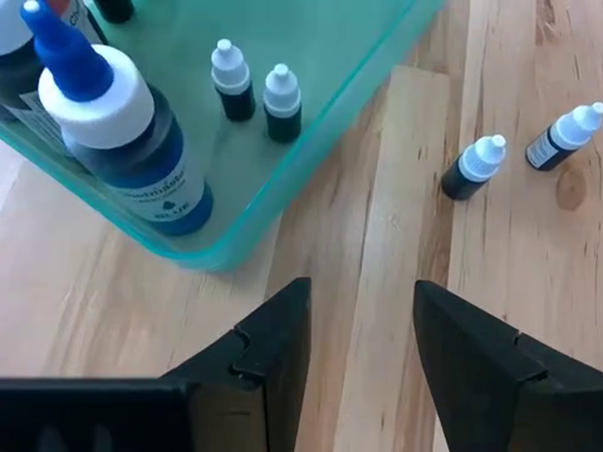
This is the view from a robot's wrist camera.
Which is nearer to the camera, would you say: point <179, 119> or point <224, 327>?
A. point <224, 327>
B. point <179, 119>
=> A.
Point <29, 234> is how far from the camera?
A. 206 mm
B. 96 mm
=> A.
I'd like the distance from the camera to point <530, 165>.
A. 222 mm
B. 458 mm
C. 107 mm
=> A.
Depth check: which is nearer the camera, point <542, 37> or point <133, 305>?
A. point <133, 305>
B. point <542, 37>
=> A.
